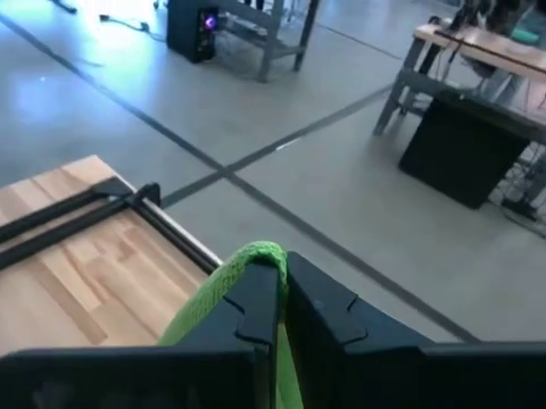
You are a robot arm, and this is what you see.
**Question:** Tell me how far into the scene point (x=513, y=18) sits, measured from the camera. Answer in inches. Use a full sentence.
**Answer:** The distance between the lens and point (x=513, y=18) is 99.1 in.

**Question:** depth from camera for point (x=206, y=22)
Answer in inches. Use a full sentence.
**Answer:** Measured from the camera, point (x=206, y=22) is 127.1 in away.

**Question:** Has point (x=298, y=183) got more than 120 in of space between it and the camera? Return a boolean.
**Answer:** False

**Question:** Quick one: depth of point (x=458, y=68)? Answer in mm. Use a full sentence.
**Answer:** Point (x=458, y=68) appears at a camera distance of 2835 mm.

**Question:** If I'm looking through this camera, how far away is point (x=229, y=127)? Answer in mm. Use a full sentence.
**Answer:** The distance from the camera to point (x=229, y=127) is 2708 mm.

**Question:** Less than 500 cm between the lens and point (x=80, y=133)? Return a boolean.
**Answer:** True

